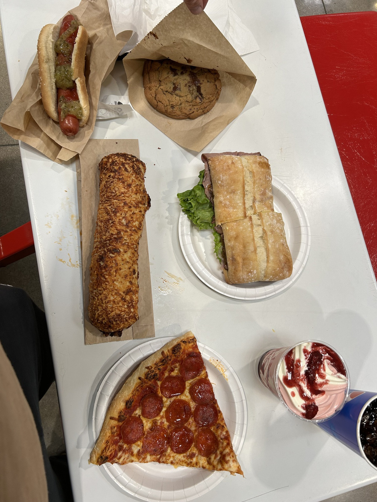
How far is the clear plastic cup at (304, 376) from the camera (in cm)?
59.4
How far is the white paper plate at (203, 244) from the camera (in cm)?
69.1
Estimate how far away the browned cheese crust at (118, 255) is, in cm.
64.3
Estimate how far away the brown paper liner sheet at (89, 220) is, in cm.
67.1
